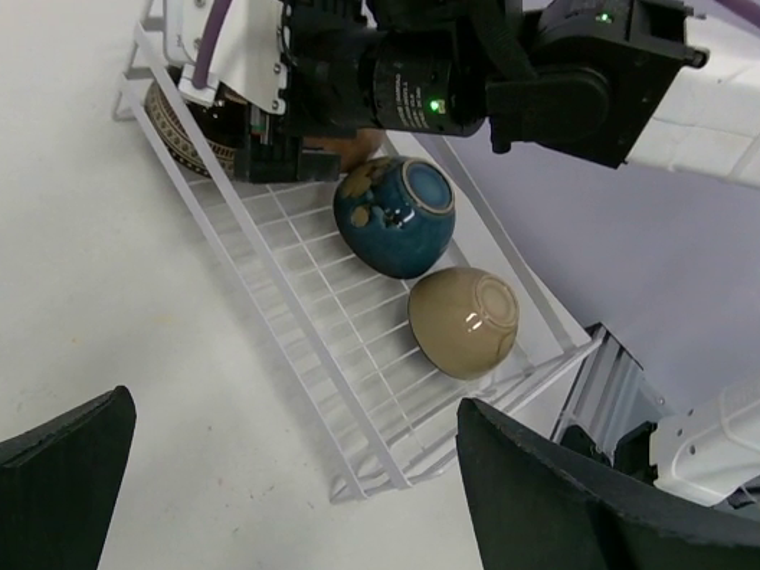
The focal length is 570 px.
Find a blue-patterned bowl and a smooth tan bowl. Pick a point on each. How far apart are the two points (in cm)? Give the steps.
Blue-patterned bowl: at (396, 200), depth ≈ 49.3 cm
Smooth tan bowl: at (464, 308), depth ≈ 49.7 cm
Offset in the image plane ≈ 11.2 cm
Depth offset = 49.7 - 49.3 = 0.4 cm
Distance = sqrt(offset in the image plane^2 + depth offset^2) = sqrt(11.2^2 + 0.4^2) = 11.2 cm
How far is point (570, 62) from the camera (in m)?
0.26
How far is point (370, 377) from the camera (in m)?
0.54
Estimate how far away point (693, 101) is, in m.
0.25
